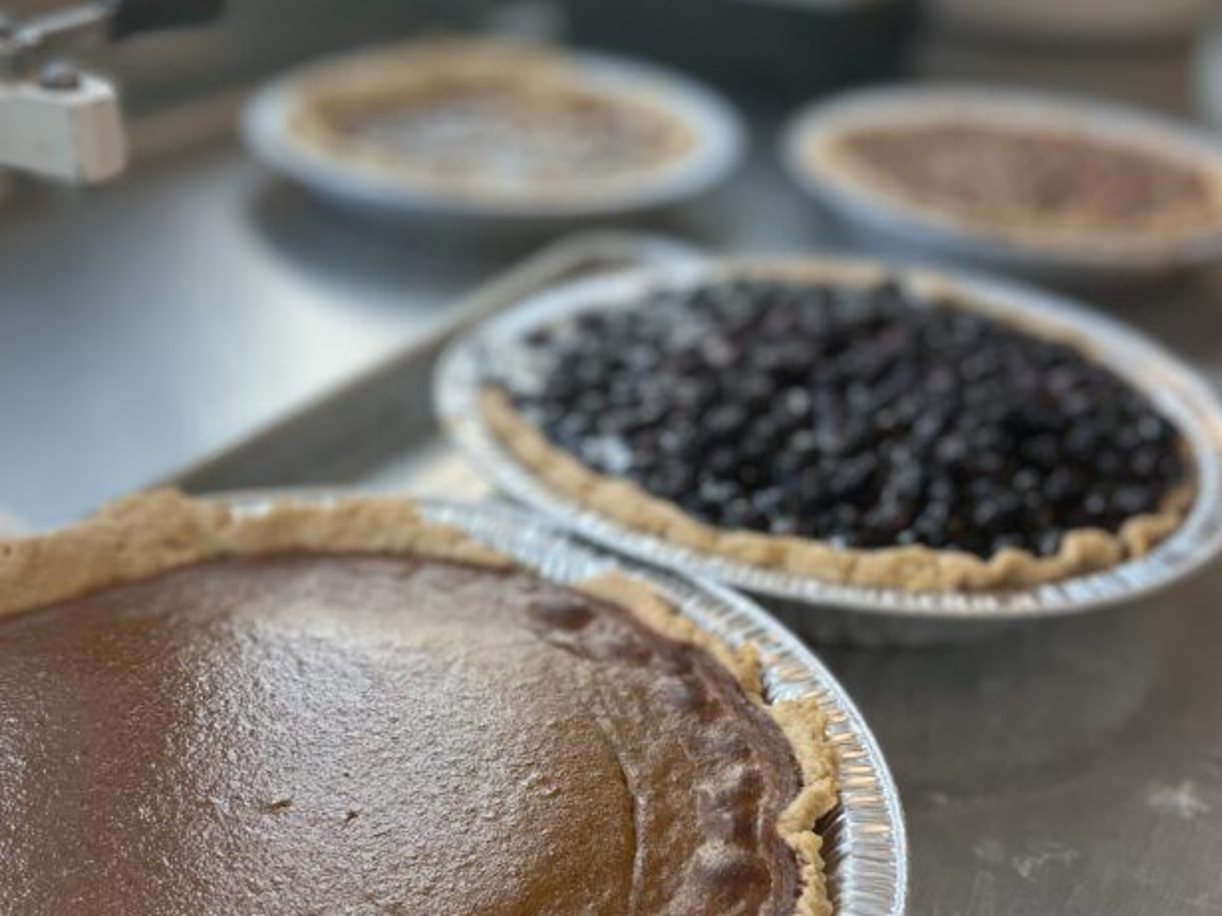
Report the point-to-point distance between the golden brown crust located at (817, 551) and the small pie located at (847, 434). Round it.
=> 6 cm
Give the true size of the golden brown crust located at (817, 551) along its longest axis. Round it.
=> 20 cm
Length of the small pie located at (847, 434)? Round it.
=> 22 cm
